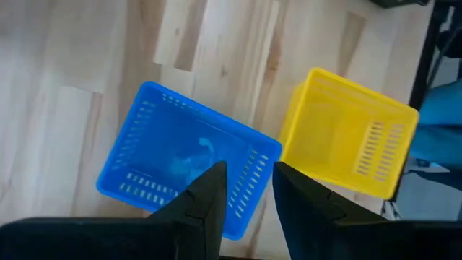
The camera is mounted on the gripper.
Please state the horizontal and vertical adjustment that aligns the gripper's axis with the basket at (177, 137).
Left: 3.0 inches and down: 1.8 inches

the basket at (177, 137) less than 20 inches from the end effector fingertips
Yes

